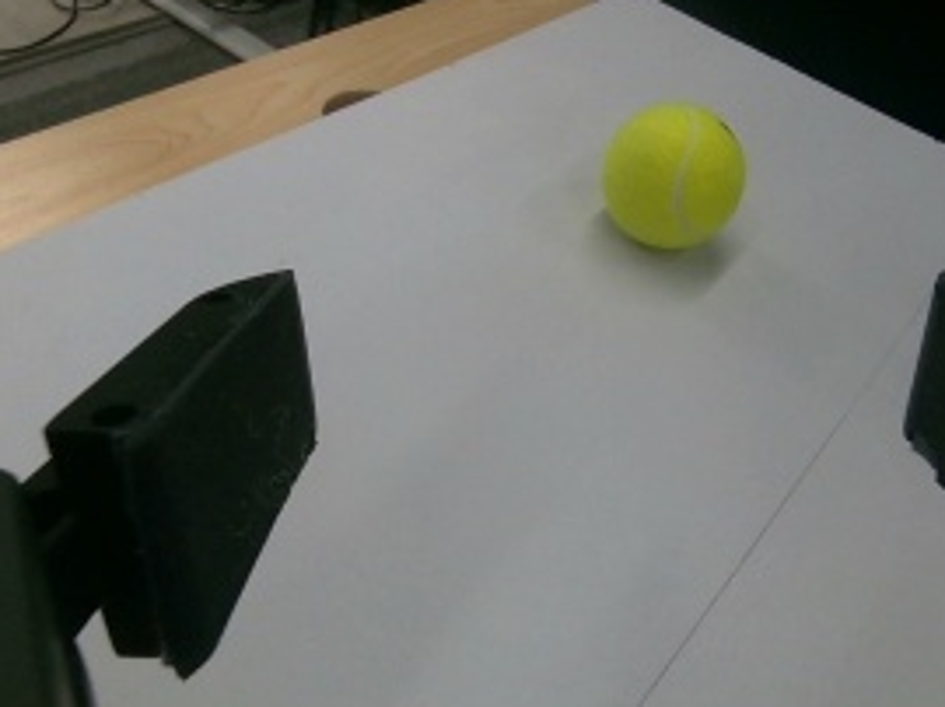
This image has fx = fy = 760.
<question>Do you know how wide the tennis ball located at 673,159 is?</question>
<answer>About 63 mm.</answer>
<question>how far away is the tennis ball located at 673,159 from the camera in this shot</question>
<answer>About 328 mm.</answer>
